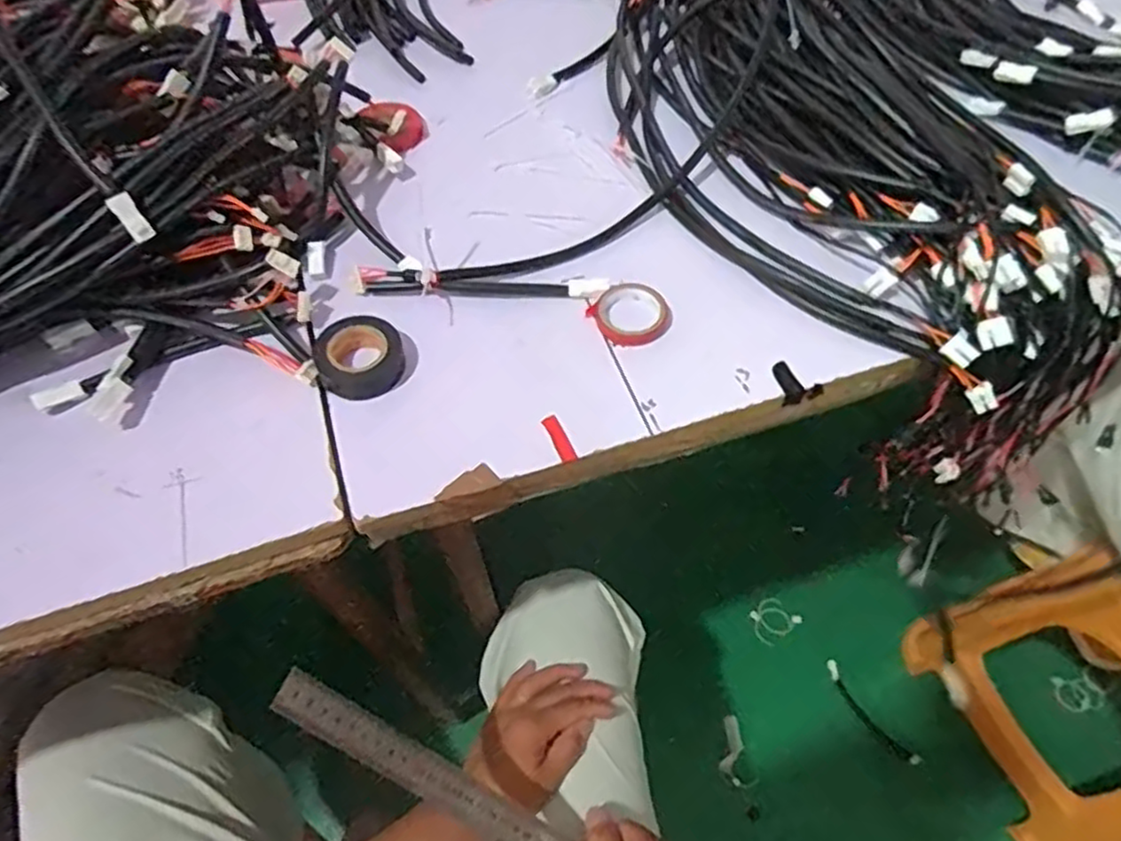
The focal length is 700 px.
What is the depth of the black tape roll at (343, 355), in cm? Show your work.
Edges: (312, 357), (405, 357)
Physical size ~ 6.0 cm
Apparent size = 405 - 312 = 93 px
Distance = focal length * physical size / apparent size = 700 * 6.0 / 93 = 45.2 cm
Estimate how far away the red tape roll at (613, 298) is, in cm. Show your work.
Edges: (587, 314), (672, 314)
Physical size ~ 5.8 cm
Apparent size = 672 - 587 = 85 px
Distance = focal length * physical size / apparent size = 700 * 5.8 / 85 = 47.8 cm
